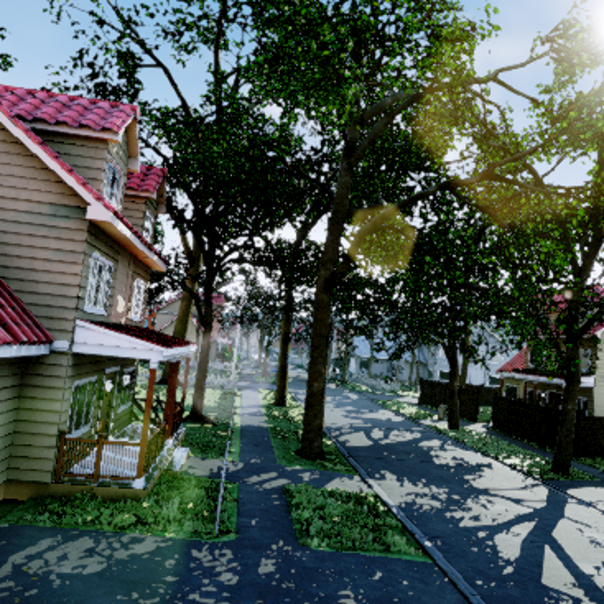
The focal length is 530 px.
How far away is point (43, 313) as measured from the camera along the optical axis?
38.1 feet

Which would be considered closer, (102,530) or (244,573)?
(244,573)

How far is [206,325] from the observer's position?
24.1 metres

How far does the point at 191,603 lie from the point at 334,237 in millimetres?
13187

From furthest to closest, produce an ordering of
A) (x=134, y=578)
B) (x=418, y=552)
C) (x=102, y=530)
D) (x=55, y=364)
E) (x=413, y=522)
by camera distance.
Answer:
1. (x=413, y=522)
2. (x=55, y=364)
3. (x=418, y=552)
4. (x=102, y=530)
5. (x=134, y=578)

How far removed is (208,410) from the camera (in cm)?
2761

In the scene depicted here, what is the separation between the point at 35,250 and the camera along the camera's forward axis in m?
11.7

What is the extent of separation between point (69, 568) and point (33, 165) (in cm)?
832

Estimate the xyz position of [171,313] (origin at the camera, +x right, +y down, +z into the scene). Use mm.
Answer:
(-16806, 1497, 68753)

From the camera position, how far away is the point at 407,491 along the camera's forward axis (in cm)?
1602

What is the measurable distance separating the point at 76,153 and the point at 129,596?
942cm

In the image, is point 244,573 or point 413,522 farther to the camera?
point 413,522

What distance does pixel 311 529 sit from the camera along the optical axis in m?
11.2

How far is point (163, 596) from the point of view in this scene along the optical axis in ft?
25.8

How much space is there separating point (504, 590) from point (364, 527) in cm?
341

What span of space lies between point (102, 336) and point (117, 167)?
4.62 m

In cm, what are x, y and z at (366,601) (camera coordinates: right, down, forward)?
(104, 481, 847)

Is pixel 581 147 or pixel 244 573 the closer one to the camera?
pixel 244 573

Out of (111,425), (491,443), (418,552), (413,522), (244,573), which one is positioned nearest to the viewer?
(244,573)

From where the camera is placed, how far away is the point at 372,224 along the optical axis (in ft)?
59.5

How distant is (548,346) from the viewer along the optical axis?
1634 centimetres

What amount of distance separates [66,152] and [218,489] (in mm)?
9003

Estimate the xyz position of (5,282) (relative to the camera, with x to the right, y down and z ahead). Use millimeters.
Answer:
(-6418, -429, 11586)
